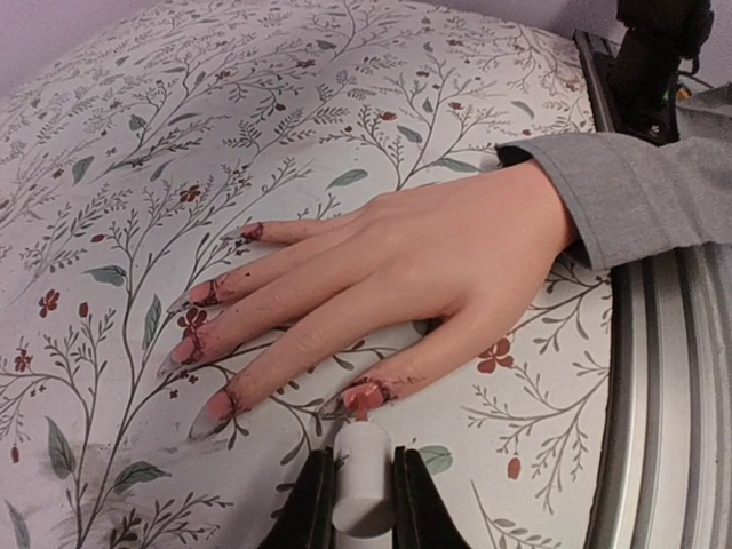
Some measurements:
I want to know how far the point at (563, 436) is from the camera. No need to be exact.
About 0.13 metres
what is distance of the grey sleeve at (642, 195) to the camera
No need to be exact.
About 0.16 metres
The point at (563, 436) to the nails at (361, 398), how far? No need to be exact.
About 0.08 metres
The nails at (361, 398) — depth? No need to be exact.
About 0.13 metres
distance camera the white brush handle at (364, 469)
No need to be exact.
About 0.08 metres
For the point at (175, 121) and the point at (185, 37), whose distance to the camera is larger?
The point at (185, 37)
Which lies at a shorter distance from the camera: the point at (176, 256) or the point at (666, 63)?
The point at (176, 256)
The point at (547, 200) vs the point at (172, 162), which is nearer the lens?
The point at (547, 200)
